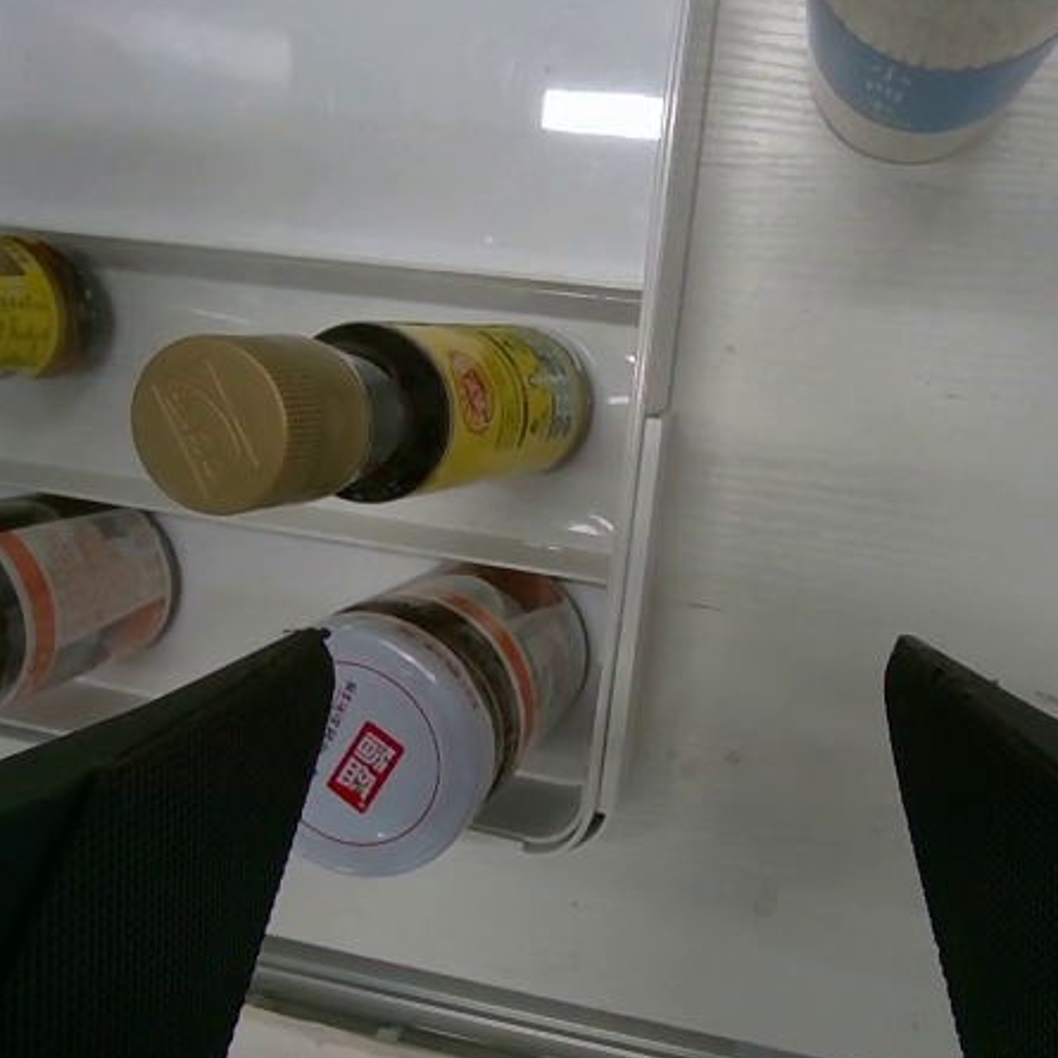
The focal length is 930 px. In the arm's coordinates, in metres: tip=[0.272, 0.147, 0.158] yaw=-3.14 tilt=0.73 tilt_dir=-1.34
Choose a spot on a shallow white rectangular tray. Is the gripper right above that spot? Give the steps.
Shallow white rectangular tray: pixel (298, 150)
Spot straight below the gripper: (719, 523)
Error right in the image ≈ -0.133 m
Error up in the image ≈ 0.114 m
Image right, in the arm's axes = (cos(yaw), sin(yaw)) = (cos(-3.14), sin(-3.14)) = (-1.000, -0.002)
Image up, in the arm's axes = (-sin(yaw), cos(yaw)) = (0.002, -1.000)
Move = error right × image right + error up × image up = -0.133 × (-1.000, -0.002) + 0.114 × (0.002, -1.000) = (0.133, -0.114) m
New position = tip + move = (0.272, 0.147) + (0.133, -0.114) = (0.405, 0.033) m
Distance to move = √(0.133² + (-0.114)²) = 0.175 m
Lined up (within 0.02 m)? 0.175 ≥ 0.02, so no
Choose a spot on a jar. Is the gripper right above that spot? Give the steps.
Jar: pixel (17, 595)
Spot straight below the gripper: (719, 523)
Error right in the image ≈ -0.188 m
Error up in the image ≈ -0.017 m
Image right, in the arm's axes = (cos(yaw), sin(yaw)) = (cos(-3.14), sin(-3.14)) = (-1.000, -0.002)
Image up, in the arm's axes = (-sin(yaw), cos(yaw)) = (0.002, -1.000)
Move = error right × image right + error up × image up = -0.188 × (-1.000, -0.002) + (-0.017) × (0.002, -1.000) = (0.188, 0.017) m
New position = tip + move = (0.272, 0.147) + (0.188, 0.017) = (0.460, 0.164) m
Distance to move = √(0.188² + 0.017²) = 0.189 m
Lined up (within 0.02 m)? 0.189 ≥ 0.02, so no
